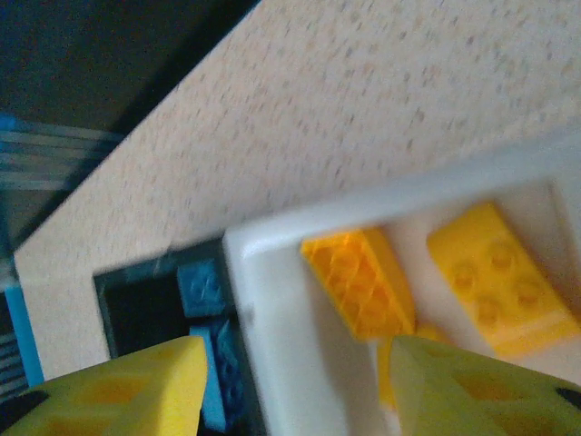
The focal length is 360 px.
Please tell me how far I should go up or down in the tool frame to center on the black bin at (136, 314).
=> down by 78mm
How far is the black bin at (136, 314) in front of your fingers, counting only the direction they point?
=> about 104mm
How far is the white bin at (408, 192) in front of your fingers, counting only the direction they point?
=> about 27mm
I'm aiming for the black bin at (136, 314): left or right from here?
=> left
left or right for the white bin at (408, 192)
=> right
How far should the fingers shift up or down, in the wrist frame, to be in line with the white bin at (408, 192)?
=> up by 35mm
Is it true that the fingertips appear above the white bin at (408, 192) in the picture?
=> no
